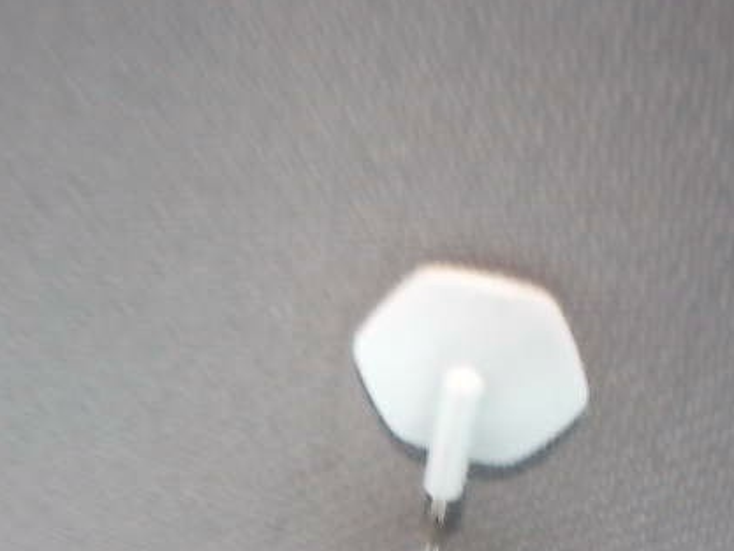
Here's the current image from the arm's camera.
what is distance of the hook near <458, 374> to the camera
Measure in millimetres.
Maybe 108 millimetres.
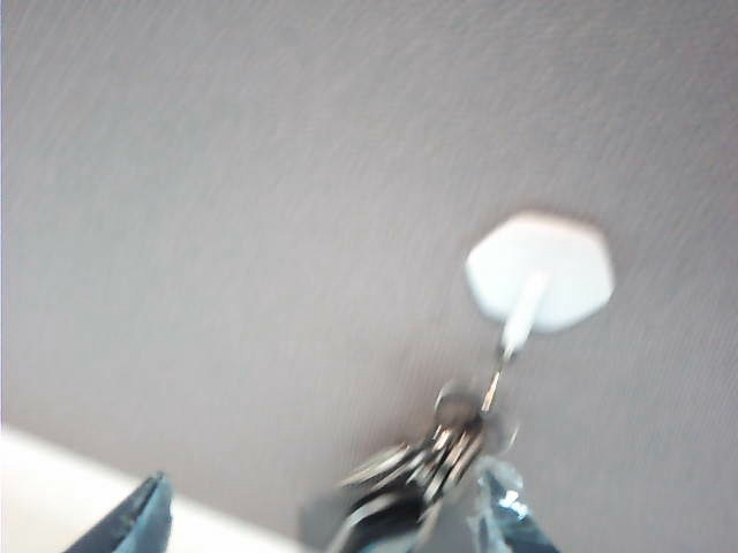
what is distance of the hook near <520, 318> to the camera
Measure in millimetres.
Maybe 126 millimetres.
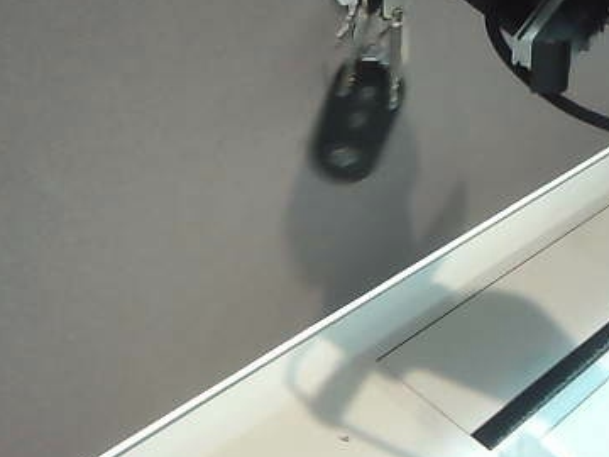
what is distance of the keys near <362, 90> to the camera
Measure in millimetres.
Maybe 424 millimetres.
